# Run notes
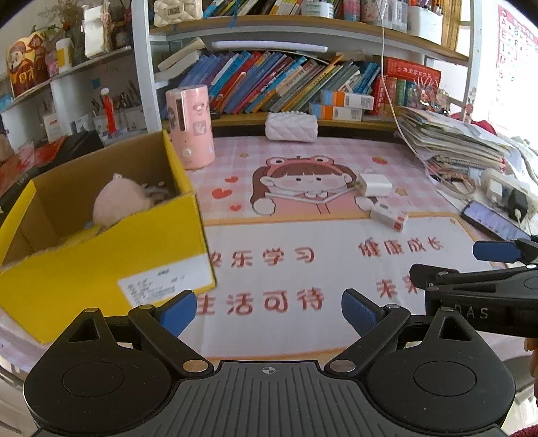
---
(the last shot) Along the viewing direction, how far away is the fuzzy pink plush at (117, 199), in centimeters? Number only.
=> 24
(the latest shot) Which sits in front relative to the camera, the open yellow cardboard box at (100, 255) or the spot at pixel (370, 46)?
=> open yellow cardboard box at (100, 255)
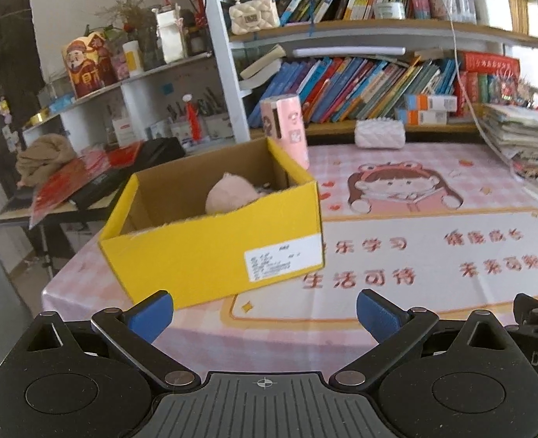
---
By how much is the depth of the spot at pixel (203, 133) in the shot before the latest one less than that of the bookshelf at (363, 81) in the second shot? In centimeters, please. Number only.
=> 27
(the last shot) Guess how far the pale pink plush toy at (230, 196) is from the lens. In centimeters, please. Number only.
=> 38
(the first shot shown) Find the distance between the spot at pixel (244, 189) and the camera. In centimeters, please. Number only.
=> 41
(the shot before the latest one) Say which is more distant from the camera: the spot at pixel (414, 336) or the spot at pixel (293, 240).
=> spot at pixel (293, 240)
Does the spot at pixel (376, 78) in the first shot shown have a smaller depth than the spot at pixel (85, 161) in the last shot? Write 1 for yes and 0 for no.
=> 1
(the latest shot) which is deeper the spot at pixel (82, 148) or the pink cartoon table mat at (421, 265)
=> spot at pixel (82, 148)
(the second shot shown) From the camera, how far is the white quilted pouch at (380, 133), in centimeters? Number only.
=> 63
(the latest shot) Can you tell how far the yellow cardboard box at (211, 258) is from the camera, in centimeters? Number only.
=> 30
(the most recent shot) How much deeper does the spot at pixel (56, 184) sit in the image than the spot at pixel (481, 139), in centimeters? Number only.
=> 19
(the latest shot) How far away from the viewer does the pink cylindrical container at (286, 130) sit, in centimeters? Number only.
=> 55
